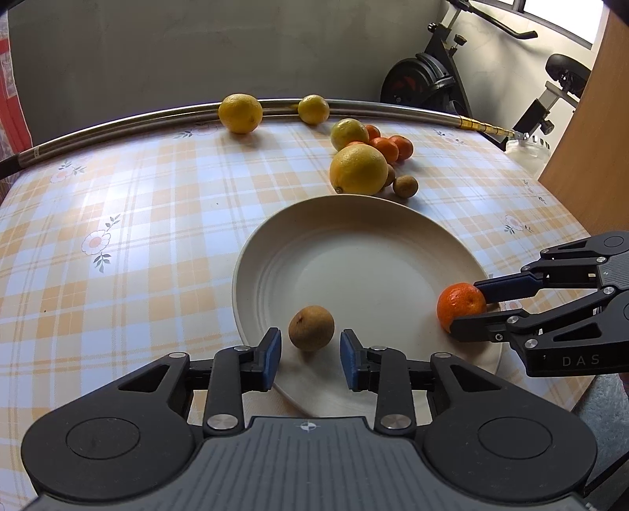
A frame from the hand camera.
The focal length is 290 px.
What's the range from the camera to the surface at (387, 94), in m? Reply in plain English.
The surface at (387, 94) has a depth from the camera of 1.283 m.
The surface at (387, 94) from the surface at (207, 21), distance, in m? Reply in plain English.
The real-world distance between the surface at (387, 94) and the surface at (207, 21) is approximately 0.943 m.
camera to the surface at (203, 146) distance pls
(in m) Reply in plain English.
The camera's distance to the surface at (203, 146) comes out to 0.332 m.
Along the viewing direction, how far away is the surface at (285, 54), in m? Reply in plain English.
Seen from the camera, the surface at (285, 54) lies at a depth of 1.126 m.
